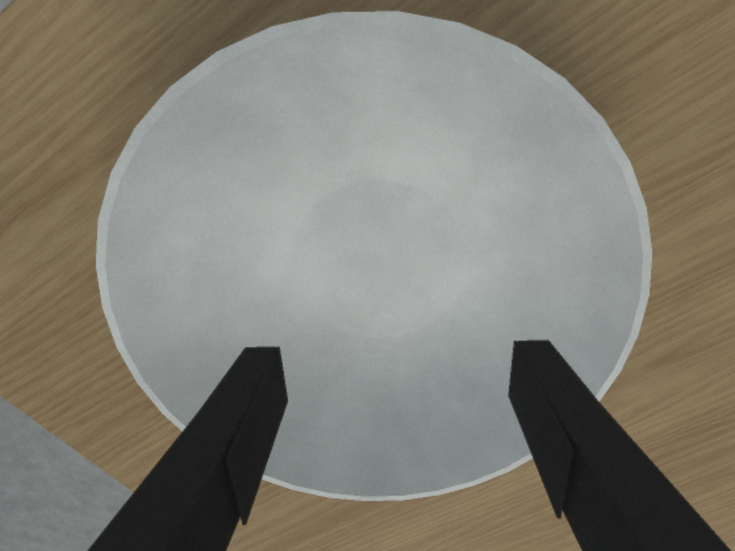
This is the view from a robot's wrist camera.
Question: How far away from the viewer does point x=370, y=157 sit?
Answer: 15.7 cm

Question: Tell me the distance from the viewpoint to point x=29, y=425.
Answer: 159.5 cm

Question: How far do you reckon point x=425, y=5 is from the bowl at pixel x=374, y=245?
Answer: 9.6 cm

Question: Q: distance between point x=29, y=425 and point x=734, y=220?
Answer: 210.9 cm

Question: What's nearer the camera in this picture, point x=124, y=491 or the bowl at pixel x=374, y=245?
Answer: The bowl at pixel x=374, y=245

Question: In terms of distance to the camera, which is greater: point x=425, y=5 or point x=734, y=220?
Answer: Point x=734, y=220

